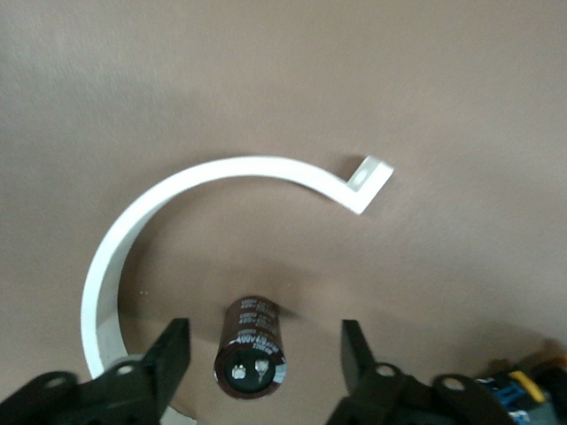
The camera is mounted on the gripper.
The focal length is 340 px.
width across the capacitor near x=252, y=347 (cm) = 2.6
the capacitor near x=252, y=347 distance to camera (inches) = 5.5
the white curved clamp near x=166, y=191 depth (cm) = 14.5
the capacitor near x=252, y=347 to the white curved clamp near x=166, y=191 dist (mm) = 74
